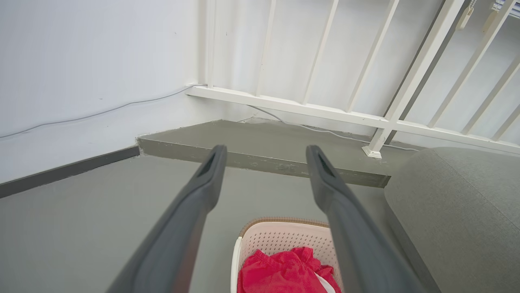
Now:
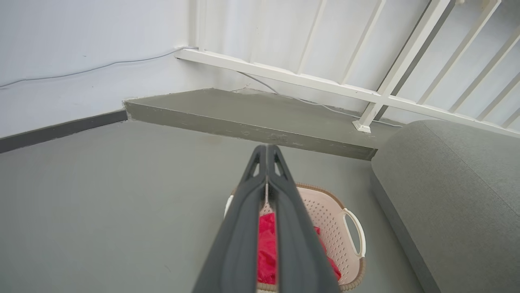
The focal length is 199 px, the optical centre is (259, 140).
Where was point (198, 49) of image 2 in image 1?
[207, 85]
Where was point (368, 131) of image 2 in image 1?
[378, 156]
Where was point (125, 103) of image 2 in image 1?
[138, 139]
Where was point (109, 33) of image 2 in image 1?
[124, 77]
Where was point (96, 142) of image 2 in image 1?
[110, 178]
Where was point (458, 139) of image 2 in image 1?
[473, 169]
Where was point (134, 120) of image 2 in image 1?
[146, 155]
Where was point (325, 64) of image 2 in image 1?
[330, 93]
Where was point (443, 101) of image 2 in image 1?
[454, 123]
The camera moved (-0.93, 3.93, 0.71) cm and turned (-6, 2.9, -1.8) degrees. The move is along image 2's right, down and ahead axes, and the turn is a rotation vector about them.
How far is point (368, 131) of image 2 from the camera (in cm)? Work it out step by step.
Same point in image 1: (378, 156)
Lens distortion: small
Corrected for the turn = (378, 156) rotated by (6, -2.9, 1.8) degrees = (364, 138)
Parallax in y = 138 - 131 = 7 px, too small to triangulate
Depth by eye ~ 94.5 cm
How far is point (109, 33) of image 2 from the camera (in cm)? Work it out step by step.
Same point in image 1: (124, 77)
Lens distortion: too large to triangulate
Depth by eye ~ 55.5 cm
